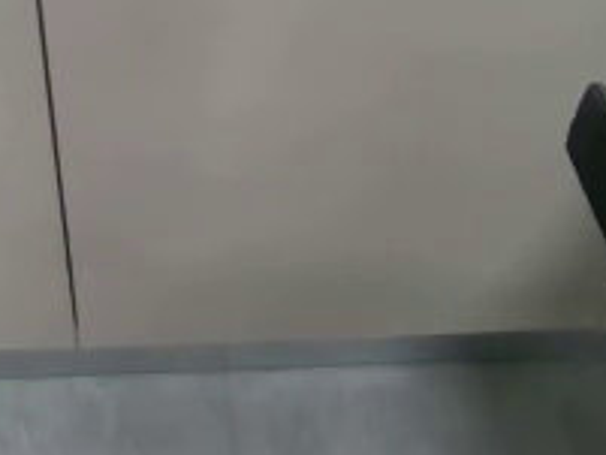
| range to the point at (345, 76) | 52.8 cm |
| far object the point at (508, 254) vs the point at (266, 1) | the point at (508, 254) |
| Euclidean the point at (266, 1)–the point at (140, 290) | 23.7 cm |
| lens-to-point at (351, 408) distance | 78.6 cm |
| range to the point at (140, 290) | 63.9 cm |
